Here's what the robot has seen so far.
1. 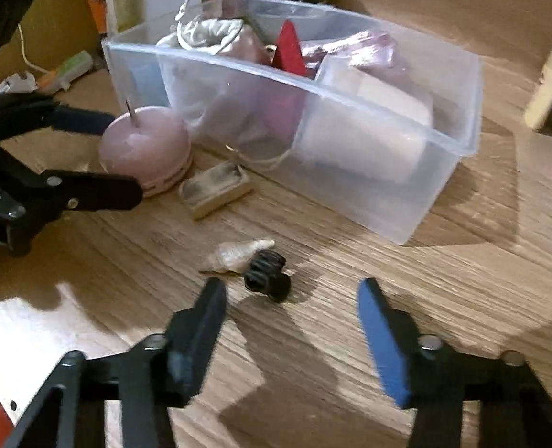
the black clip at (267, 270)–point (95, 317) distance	9.3 centimeters.
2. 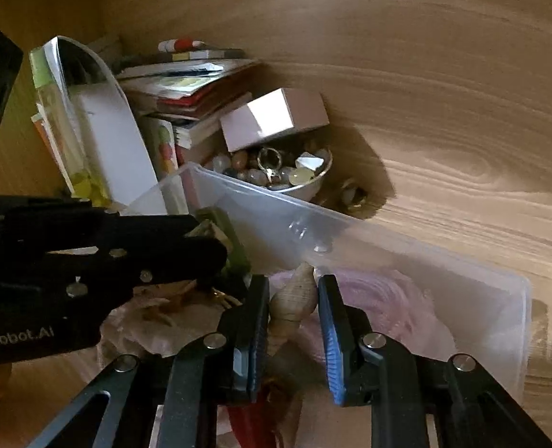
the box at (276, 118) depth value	21.6 centimeters.
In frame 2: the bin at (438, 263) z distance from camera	14.7 centimeters.
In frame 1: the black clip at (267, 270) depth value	12.5 centimeters.
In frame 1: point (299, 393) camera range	10.7 centimeters.
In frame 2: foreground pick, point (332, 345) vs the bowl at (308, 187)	Point (332, 345).
